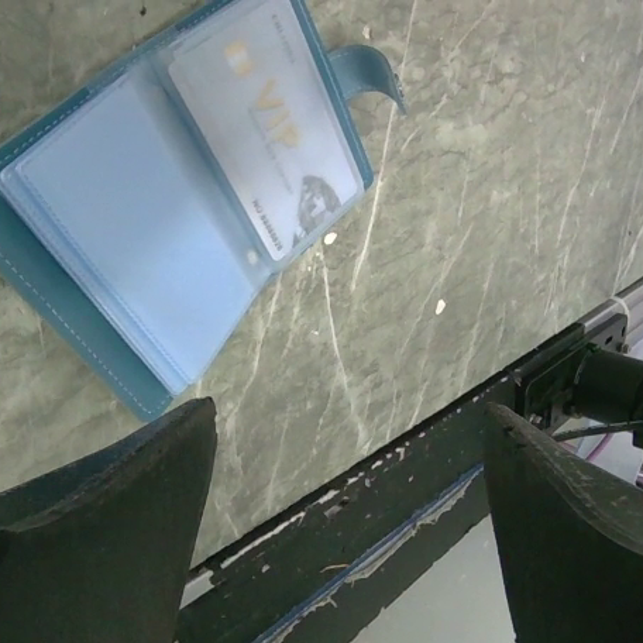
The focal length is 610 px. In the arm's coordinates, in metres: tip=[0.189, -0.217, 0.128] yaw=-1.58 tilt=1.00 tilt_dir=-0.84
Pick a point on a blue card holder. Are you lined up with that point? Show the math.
Blue card holder: at (110, 212)
Going straight down, the gripper lands at: (148, 338)
Offset right in the image ≈ -0.008 m
Offset up in the image ≈ 0.043 m
Image right, in the arm's axes = (cos(yaw), sin(yaw)) = (cos(-1.58), sin(-1.58)) = (-0.009, -1.000)
Image up, in the arm's axes = (-sin(yaw), cos(yaw)) = (1.000, -0.009)
Move = offset right × image right + offset up × image up = -0.008 × (-0.009, -1.000) + 0.043 × (1.000, -0.009) = (0.043, 0.008) m
New position = tip + move = (0.189, -0.217) + (0.043, 0.008) = (0.232, -0.209) m
Length of the move = √(0.043² + 0.008²) = 0.044 m
Lined up (within 0.02 m)? 0.044 ≥ 0.02, so no
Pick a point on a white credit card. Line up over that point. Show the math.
White credit card: at (243, 71)
Going straight down, the gripper lands at: (148, 338)
Offset right in the image ≈ 0.049 m
Offset up in the image ≈ 0.090 m
Image right, in the arm's axes = (cos(yaw), sin(yaw)) = (cos(-1.58), sin(-1.58)) = (-0.009, -1.000)
Image up, in the arm's axes = (-sin(yaw), cos(yaw)) = (1.000, -0.009)
Move = offset right × image right + offset up × image up = 0.049 × (-0.009, -1.000) + 0.090 × (1.000, -0.009) = (0.090, -0.050) m
New position = tip + move = (0.189, -0.217) + (0.090, -0.050) = (0.279, -0.267) m
Length of the move = √(0.090² + (-0.050)²) = 0.103 m
Lined up to begin with (within 0.02 m)? 0.103 ≥ 0.02, so no
